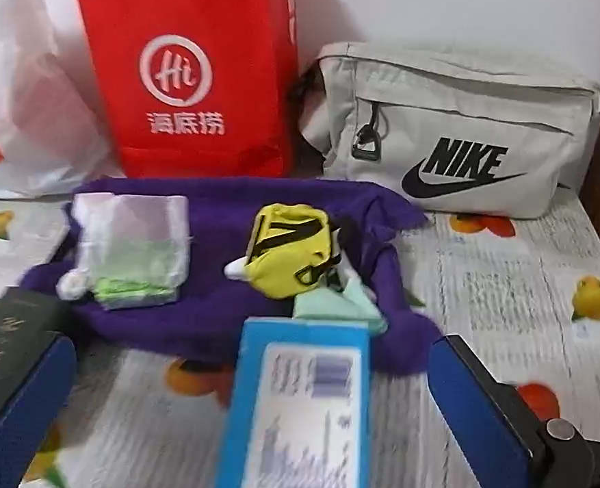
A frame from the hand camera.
- How far into the scene is the surface at x=191, y=199, counting from the camera?
A: 21.4 cm B: 47.7 cm C: 71.2 cm D: 32.0 cm
- B
- I'm wondering how far the surface at x=523, y=384 is from the surface at x=62, y=228.
A: 34.7 cm B: 52.7 cm
- B
- Judge whether the surface at x=53, y=345 lies more than 21 cm away from the camera.
A: No B: Yes
- A
- The surface at x=62, y=228 or the surface at x=523, y=384, farther from camera?
A: the surface at x=523, y=384 B: the surface at x=62, y=228
- B
